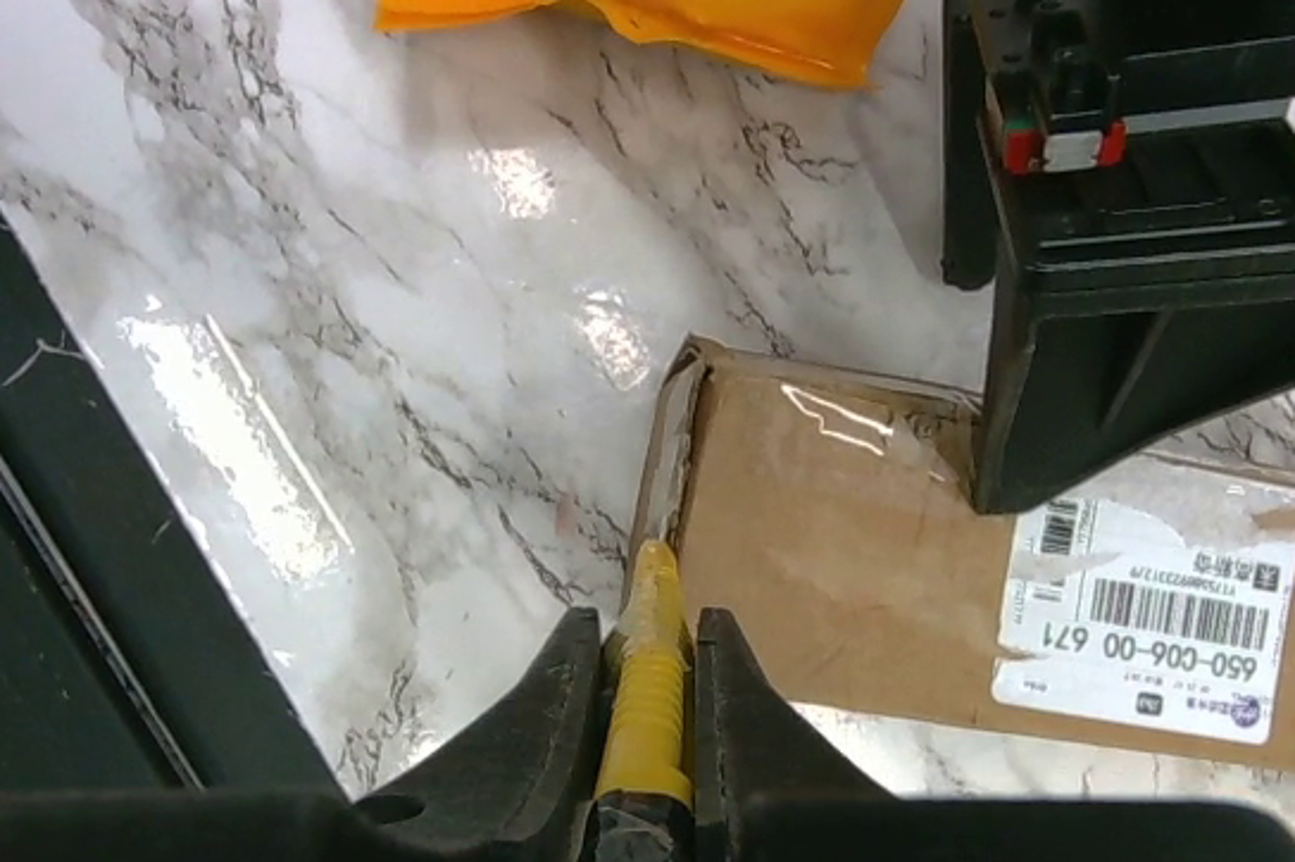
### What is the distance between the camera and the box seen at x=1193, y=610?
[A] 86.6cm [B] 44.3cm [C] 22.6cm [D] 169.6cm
[C]

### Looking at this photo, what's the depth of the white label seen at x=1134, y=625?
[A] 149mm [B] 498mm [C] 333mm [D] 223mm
[D]

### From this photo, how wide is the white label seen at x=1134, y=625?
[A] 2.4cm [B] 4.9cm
[B]

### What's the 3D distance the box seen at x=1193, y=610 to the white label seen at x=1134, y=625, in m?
0.016m

